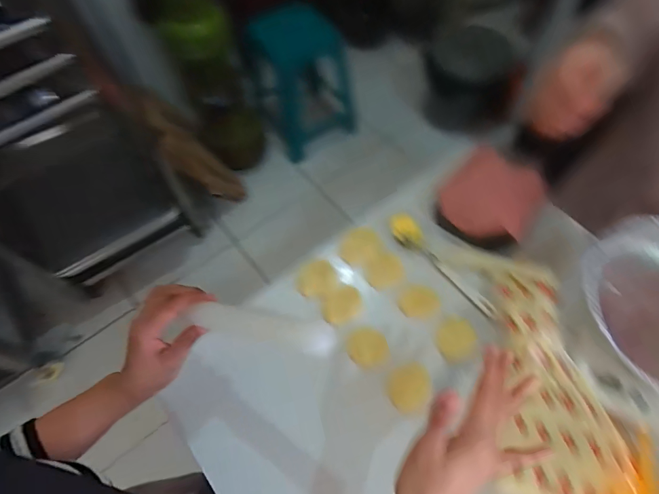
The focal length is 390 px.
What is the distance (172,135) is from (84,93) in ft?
1.581

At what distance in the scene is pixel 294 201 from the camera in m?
1.624

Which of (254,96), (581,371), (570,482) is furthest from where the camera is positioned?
(254,96)

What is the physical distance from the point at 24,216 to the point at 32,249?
0.094 meters

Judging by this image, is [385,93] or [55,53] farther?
[385,93]

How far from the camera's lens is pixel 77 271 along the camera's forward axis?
4.018ft

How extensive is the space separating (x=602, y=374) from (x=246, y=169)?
1.504 m

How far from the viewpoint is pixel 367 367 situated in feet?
1.627

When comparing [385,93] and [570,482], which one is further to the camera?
[385,93]

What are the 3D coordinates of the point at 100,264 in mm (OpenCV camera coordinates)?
(-718, 55, 1292)

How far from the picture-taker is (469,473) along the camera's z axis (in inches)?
10.94

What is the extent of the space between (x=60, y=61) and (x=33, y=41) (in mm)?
55

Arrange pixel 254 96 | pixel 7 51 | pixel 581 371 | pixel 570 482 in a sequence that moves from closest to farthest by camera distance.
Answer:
1. pixel 570 482
2. pixel 581 371
3. pixel 7 51
4. pixel 254 96

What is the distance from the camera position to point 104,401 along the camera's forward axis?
398 mm

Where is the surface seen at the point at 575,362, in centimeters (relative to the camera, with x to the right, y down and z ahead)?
(29.8, 14.0, 44.3)

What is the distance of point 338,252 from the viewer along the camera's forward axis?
1.856 feet

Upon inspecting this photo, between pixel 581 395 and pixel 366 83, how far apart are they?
1.410 m

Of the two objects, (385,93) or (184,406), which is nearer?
(184,406)

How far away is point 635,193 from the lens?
2.350ft

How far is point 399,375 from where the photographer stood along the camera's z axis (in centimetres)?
48.3

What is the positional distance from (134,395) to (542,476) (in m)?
0.416

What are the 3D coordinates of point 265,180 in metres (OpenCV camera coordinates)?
(-0.266, -0.281, 1.669)

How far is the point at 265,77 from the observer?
5.368ft
